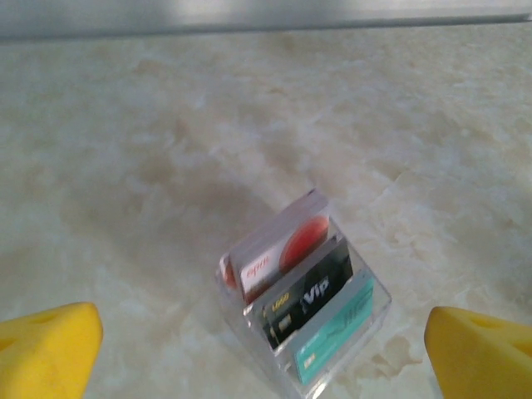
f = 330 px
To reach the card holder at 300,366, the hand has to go right.
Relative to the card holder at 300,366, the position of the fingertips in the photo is higher.
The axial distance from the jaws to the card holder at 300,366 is 9 cm.
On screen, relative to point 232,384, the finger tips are higher.
